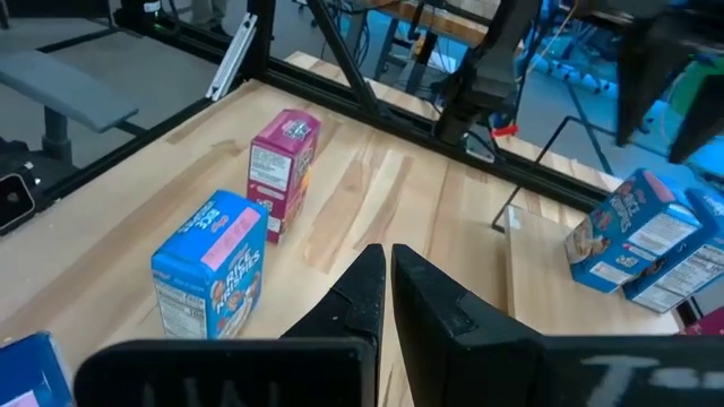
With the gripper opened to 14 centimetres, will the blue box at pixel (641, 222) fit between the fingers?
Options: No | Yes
Yes
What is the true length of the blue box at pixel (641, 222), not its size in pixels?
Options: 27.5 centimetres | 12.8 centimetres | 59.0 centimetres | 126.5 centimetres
12.8 centimetres
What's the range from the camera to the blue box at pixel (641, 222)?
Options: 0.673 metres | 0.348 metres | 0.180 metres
0.348 metres
